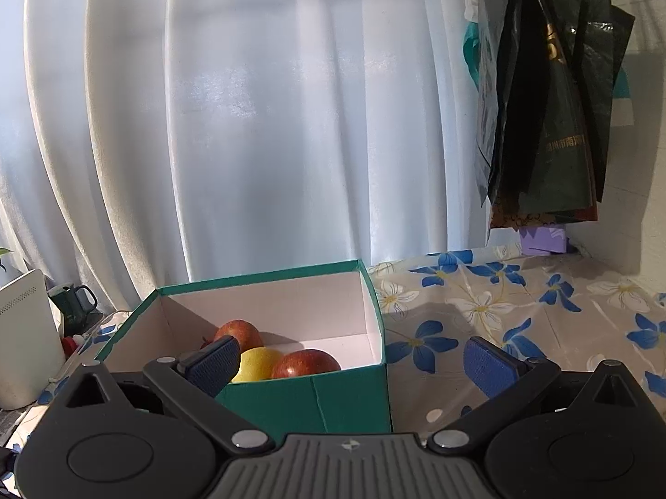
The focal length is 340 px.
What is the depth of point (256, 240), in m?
0.60
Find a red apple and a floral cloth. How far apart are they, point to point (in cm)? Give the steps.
Red apple: pixel (299, 363), depth ≈ 30.2 cm
Floral cloth: pixel (565, 309), depth ≈ 42.4 cm
Gap across the image ≈ 35.9 cm
Depth gap = 42.4 - 30.2 = 12.2 cm
Total distance = sqrt(gap across the image^2 + depth gap^2) = sqrt(35.9^2 + 12.2^2) = 37.9 cm
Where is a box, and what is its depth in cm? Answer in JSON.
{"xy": [324, 307], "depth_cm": 43.8}
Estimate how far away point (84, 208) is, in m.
0.51
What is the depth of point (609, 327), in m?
0.36
